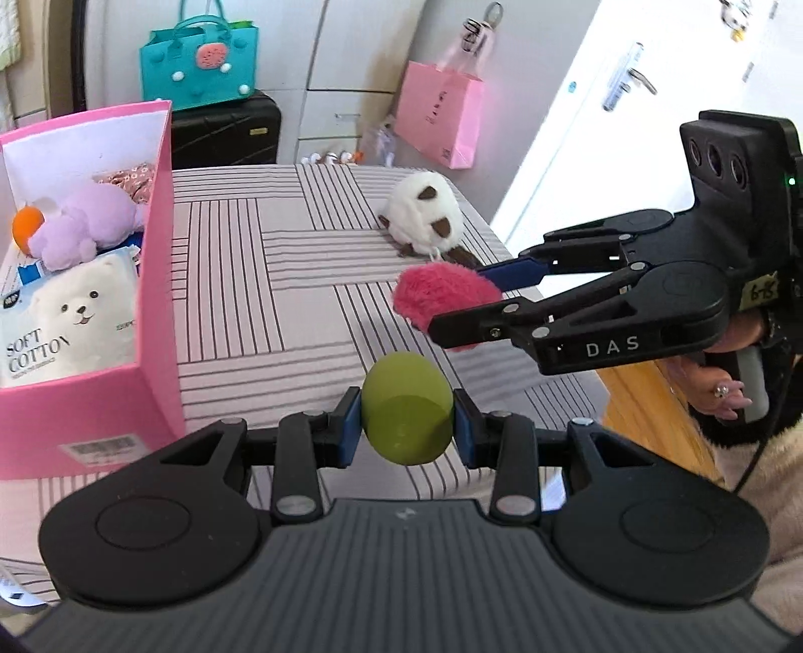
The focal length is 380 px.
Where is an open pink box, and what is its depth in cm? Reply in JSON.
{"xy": [90, 402], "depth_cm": 10.8}
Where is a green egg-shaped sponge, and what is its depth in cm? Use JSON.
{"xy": [406, 407], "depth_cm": 12.8}
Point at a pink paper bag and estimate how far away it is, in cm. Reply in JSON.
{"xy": [439, 116], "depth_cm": 93.9}
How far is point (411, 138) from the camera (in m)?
1.060
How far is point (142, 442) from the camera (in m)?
0.148
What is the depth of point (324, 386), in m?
0.253
